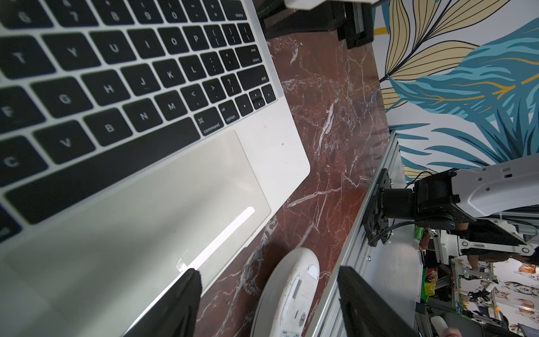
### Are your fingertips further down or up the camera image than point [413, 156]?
down

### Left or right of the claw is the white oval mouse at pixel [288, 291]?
right

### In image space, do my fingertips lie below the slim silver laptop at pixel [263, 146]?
yes

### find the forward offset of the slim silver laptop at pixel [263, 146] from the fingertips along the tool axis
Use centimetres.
11.5

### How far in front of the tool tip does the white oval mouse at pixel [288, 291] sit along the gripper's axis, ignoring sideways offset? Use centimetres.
3.6

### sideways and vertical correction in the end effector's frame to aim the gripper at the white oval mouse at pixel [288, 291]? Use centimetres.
right 1.6; down 7.2

